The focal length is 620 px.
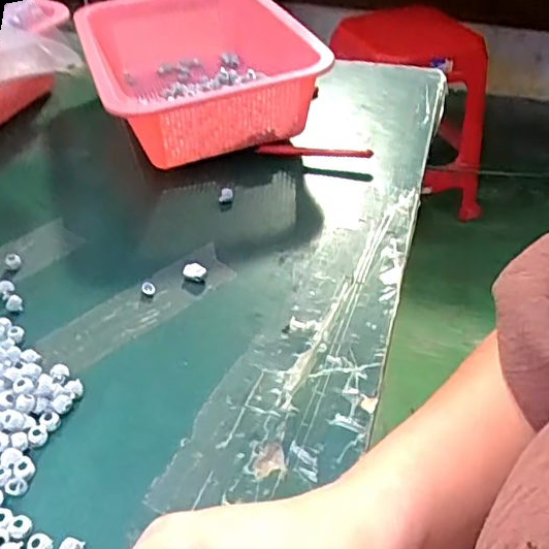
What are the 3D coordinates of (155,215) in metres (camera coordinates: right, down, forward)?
(-0.094, -0.047, 0.489)

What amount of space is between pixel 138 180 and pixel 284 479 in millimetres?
301

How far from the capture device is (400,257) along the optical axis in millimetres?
450

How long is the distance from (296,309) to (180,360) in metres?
0.08

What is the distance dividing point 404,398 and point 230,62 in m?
0.80

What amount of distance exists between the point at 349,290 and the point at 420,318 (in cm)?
98.3

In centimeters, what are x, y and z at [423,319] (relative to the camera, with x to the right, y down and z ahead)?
(33.2, 10.0, 136.9)

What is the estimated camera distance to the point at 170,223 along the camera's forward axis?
0.48 metres

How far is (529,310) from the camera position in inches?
11.32

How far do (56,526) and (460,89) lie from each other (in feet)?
4.56

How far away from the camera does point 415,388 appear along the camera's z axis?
1.25 meters

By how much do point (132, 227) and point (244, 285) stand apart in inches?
4.46

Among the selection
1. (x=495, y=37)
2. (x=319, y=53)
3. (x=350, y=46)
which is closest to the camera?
(x=319, y=53)

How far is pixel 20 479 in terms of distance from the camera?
320 mm

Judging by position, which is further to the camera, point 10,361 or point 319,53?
point 319,53

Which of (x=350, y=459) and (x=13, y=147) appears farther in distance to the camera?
(x=13, y=147)

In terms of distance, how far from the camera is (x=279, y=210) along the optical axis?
484 millimetres

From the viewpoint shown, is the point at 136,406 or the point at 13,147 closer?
the point at 136,406

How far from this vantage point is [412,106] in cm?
60.3

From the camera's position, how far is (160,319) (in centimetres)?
40.7

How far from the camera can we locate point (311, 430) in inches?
13.50

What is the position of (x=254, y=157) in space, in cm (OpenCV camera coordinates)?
(-1.7, -10.1, 53.6)

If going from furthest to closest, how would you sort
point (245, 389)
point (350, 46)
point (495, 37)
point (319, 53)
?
1. point (495, 37)
2. point (350, 46)
3. point (319, 53)
4. point (245, 389)
